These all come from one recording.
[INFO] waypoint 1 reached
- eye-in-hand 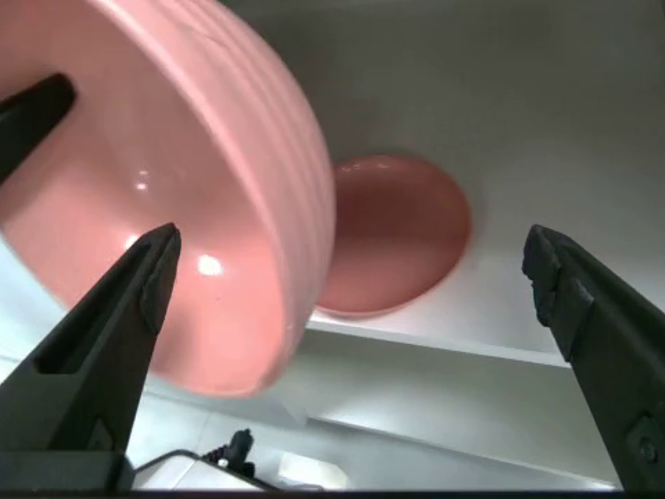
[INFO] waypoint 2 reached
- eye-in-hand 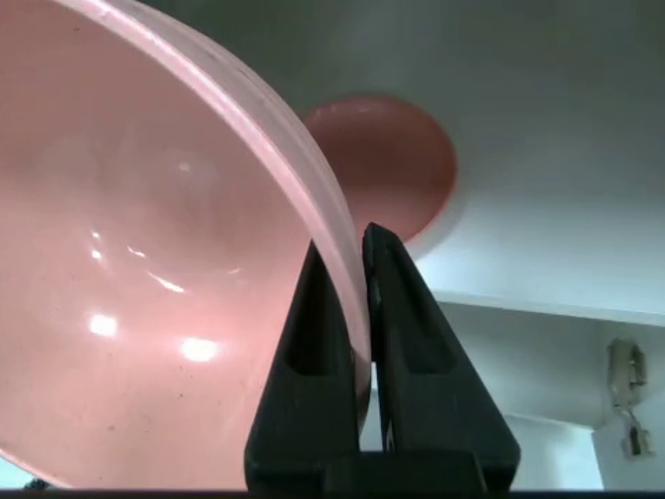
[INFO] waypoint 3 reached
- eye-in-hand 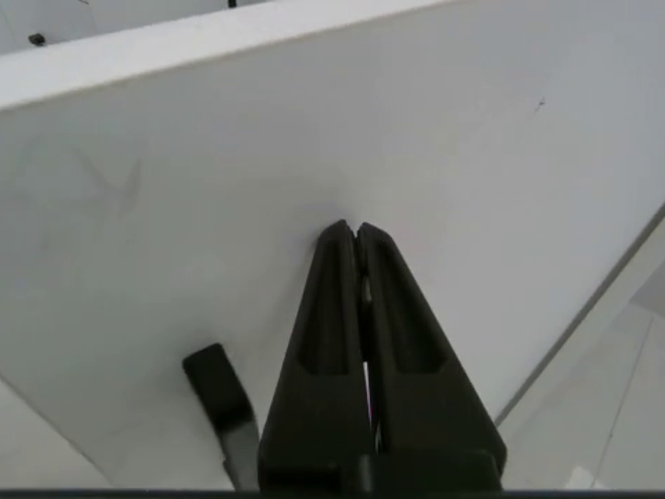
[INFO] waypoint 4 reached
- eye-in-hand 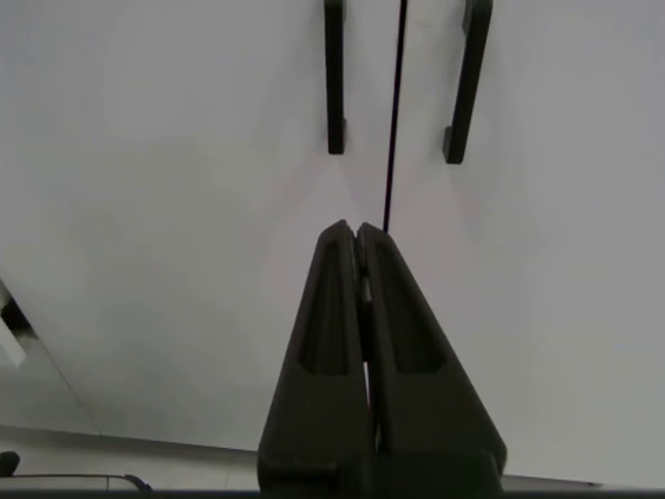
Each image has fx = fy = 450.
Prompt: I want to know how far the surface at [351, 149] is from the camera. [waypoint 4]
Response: Estimated at 31.9 centimeters.

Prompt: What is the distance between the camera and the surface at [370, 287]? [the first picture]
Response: 33.5 centimeters or so.

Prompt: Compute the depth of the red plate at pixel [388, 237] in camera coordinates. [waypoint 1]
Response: I'd say 35.3 centimeters.

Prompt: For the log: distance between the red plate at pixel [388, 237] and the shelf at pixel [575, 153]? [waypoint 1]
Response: Estimated: 16.4 centimeters.

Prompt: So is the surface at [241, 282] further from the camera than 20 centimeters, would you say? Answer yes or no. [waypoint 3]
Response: no

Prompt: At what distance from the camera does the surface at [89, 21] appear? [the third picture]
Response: The depth is 77.5 centimeters.

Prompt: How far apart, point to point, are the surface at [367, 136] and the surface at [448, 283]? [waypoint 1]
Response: roughly 17.4 centimeters

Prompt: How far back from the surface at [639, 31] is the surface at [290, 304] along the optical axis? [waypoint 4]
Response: 18.4 centimeters behind.

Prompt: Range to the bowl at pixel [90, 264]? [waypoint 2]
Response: About 15.6 centimeters from the camera.

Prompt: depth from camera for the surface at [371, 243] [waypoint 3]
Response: The surface at [371, 243] sits about 11.3 centimeters away.

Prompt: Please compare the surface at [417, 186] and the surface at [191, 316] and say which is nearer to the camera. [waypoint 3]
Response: The surface at [191, 316] sits closer.

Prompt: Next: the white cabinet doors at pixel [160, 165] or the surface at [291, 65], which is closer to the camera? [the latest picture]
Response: It looks like the surface at [291, 65] is nearer.

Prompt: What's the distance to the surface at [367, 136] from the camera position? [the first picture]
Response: 43.3 centimeters or so.

